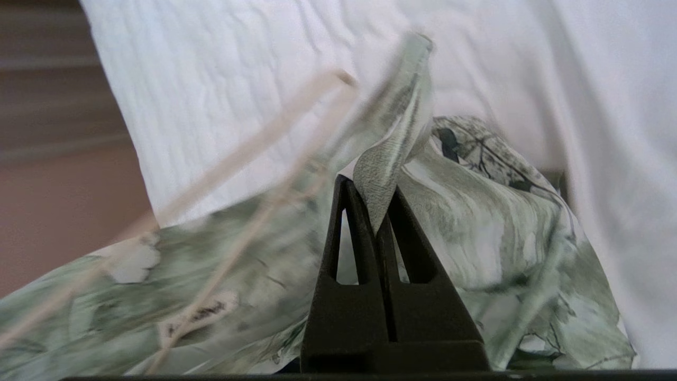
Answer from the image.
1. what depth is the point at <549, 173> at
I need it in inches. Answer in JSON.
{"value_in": 10}
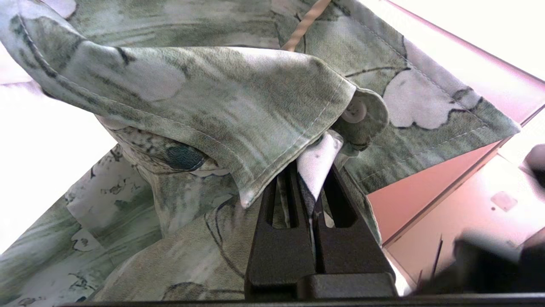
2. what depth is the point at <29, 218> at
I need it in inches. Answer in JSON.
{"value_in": 18}
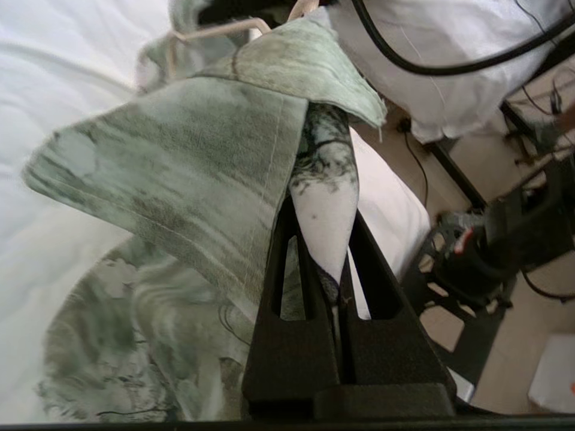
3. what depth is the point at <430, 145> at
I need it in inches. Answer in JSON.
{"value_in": 61}
